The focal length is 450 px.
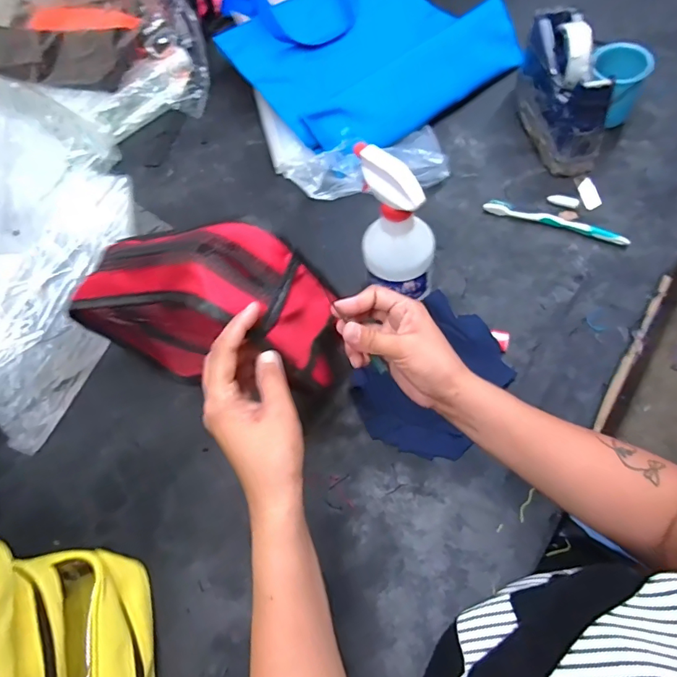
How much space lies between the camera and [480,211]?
1.985 feet

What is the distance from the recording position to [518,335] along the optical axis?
50.9cm

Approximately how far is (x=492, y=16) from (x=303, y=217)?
44.8 centimetres

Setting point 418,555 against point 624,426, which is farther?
point 624,426

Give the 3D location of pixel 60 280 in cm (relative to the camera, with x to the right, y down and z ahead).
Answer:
(-37.9, -7.9, 64.1)

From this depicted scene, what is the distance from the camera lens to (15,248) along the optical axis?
64.5cm

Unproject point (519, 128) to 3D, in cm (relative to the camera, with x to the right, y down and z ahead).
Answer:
(27.2, -31.4, 66.9)

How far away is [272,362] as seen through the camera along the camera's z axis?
349 millimetres

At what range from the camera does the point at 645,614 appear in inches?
8.36

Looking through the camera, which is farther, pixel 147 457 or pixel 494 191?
pixel 494 191

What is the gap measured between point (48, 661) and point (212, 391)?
0.783 ft

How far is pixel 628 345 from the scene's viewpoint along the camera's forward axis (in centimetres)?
49.3

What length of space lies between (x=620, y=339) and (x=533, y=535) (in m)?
0.244

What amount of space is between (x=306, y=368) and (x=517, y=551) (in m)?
0.260

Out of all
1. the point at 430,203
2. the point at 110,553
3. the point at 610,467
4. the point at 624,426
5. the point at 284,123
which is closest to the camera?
the point at 610,467

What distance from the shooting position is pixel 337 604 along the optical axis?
413mm

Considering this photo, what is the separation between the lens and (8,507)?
0.502 metres

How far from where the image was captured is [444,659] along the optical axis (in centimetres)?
34.8

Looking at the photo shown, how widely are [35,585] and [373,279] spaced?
0.413 metres

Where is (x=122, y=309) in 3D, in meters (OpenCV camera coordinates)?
(-0.206, -0.027, 0.445)

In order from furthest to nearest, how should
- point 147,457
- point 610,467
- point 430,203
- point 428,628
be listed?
point 430,203
point 147,457
point 428,628
point 610,467

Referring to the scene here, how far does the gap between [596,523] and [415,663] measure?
19.6 cm

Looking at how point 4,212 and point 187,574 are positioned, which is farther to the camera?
point 4,212
